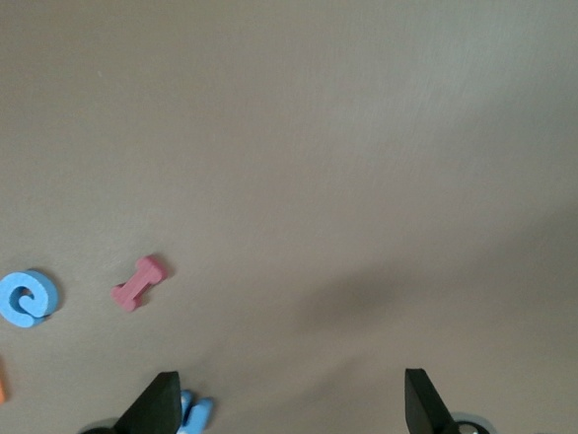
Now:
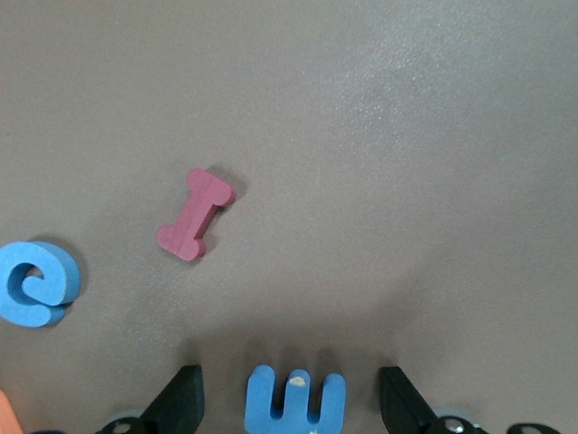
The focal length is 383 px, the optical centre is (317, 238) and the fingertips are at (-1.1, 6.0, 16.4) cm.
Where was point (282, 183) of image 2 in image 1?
[201, 273]
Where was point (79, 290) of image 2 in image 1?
[55, 308]
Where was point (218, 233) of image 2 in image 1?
[152, 295]
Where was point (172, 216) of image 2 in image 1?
[124, 278]
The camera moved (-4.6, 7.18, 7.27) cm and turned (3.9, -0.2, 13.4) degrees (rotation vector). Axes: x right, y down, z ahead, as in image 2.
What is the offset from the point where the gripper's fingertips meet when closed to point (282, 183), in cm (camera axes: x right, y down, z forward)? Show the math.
Same point in image 1: (201, 273)
Lens distortion: small
Without the rotation = (201, 273) rotated by (-3.9, 0.2, -13.4) degrees = (216, 325)
Disparity in y = 325 − 183 = 142 px
Pixels from centre = 325 − 238 = 87 px
Depth = (focal length × move down − pixels from centre × move ahead) ÷ disparity = (383 × 7.18 − 87 × 7.27) ÷ 142 = (2749.94 − 632.49) ÷ 142 = 2117.45 ÷ 142 = 14.9 cm
Right of the camera = (x − centre x) × depth ÷ focal length = (282 − 317) × 14.9 ÷ 383 = -1.4 cm
Down from the camera = (y − centre y) × depth ÷ focal length = (183 − 238) × 14.9 ÷ 383 = -2.1 cm
From the fingertips = (right, down, depth) − fingertips = (-1.4, -2.1, 14.9) − (-1.1, 6.0, 16.4) = (-0.3, -8.1, -1.5) cm
Would closing now pinch that exact spot? no
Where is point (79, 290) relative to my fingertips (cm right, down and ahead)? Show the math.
Same point in image 1: (55, 308)
Lens distortion: small
Without the rotation = (55, 308) rotated by (-3.9, 0.2, -13.4) degrees = (78, 395)
Disparity in y = 395 − 290 = 105 px
Pixels from centre = 395 − 238 = 157 px
Depth = (focal length × move down − pixels from centre × move ahead) ÷ disparity = (383 × 7.18 − 157 × 7.27) ÷ 105 = (2749.94 − 1141.39) ÷ 105 = 1608.55 ÷ 105 = 15.3 cm
Right of the camera = (x − centre x) × depth ÷ focal length = (79 − 317) × 15.3 ÷ 383 = -9.5 cm
Down from the camera = (y − centre y) × depth ÷ focal length = (290 − 238) × 15.3 ÷ 383 = 2.1 cm
From the fingertips = (right, down, depth) − fingertips = (-9.5, 2.1, 15.3) − (-1.1, 6.0, 16.4) = (-8.4, -3.9, -1.1) cm
Would closing now pinch that exact spot? no
